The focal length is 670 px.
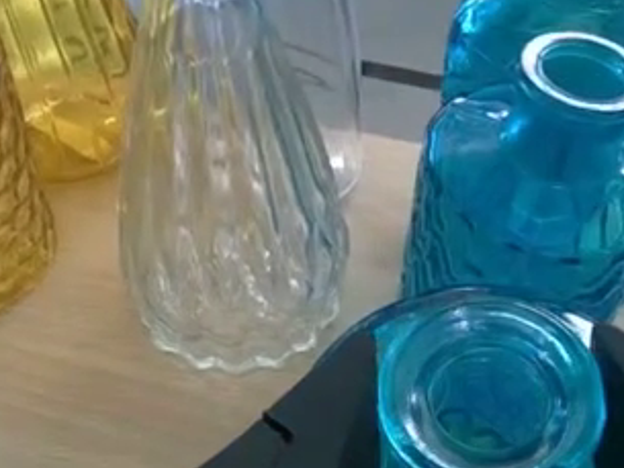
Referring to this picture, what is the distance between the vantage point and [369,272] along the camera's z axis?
23.5 cm

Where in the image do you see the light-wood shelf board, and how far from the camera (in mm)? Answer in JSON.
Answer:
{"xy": [17, 393], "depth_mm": 209}

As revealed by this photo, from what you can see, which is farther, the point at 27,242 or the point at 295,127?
the point at 27,242

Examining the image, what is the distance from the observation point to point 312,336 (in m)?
0.213

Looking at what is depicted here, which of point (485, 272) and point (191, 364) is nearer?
point (485, 272)

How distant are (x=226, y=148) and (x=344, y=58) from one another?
0.085m

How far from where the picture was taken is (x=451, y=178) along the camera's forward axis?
15.0 cm

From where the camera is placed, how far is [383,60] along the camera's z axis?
1.893m

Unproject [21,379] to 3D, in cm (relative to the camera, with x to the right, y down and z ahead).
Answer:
(-8.5, 4.3, 21.2)

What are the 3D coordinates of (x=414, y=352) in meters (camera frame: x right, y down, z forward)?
(0.015, 0.017, 0.096)

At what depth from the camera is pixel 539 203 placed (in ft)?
0.470

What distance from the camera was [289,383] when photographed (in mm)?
208

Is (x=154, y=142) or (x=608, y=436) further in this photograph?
(x=154, y=142)

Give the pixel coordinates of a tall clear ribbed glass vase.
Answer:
(230,186)

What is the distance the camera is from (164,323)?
0.203 meters

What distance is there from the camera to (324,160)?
0.178 meters

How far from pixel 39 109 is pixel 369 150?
0.121 m

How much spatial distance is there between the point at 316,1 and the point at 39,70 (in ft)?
0.294

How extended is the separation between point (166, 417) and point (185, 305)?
0.036 m
